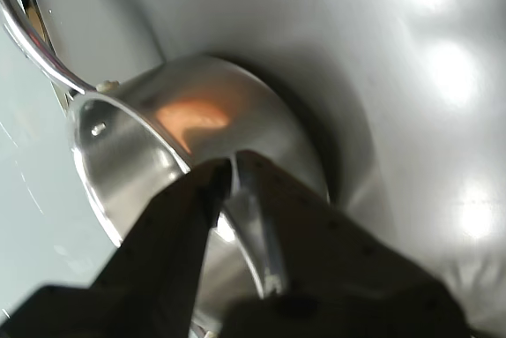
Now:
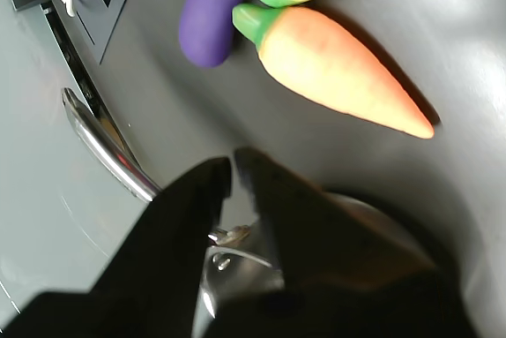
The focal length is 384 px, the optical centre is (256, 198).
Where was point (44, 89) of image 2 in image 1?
out of view
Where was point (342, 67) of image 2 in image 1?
out of view
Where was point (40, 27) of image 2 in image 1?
out of view
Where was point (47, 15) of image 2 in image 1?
out of view
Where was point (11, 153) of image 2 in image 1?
out of view
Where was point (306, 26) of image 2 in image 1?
out of view
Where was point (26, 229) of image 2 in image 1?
out of view
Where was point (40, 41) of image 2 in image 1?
out of view
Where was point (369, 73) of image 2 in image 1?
out of view
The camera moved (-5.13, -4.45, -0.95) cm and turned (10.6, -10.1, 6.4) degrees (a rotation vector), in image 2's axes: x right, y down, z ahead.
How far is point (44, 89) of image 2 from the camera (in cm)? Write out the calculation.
In image 1: out of view, so can't triangulate
Depth by eye ~ 51.2 cm
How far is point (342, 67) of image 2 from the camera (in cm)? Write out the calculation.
In image 1: out of view, so can't triangulate
Depth by eye ~ 19.7 cm
